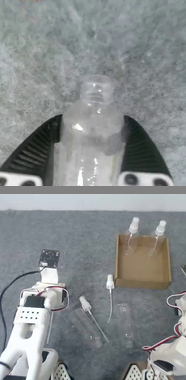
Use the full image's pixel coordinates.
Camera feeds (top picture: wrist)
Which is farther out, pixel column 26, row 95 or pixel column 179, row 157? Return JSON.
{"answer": "pixel column 179, row 157"}

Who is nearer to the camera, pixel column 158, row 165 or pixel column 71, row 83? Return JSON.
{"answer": "pixel column 158, row 165"}

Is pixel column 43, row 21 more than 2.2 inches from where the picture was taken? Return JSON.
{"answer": true}

